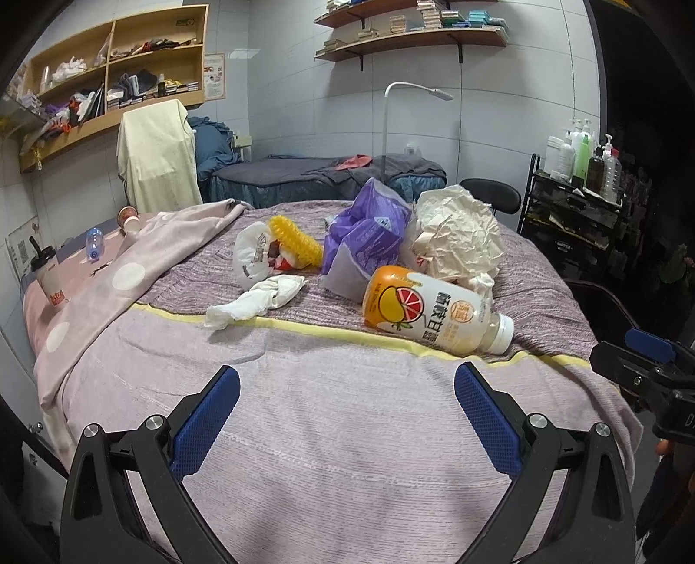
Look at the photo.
How far does the camera sit from the surface at (330, 440) (cm)? Round it.
approx. 15 centimeters
Quick one: depth of the stool at (491, 195) (cm)? Round it.
approx. 99 centimeters
Camera distance of the pink spotted blanket at (122, 278) (cm)? Round it.
approx. 34 centimeters
Looking at this photo, is the orange-and-white juice bottle at (435, 310) farther from the camera than the crumpled cream paper at (456, 234)? Return a boolean.
false
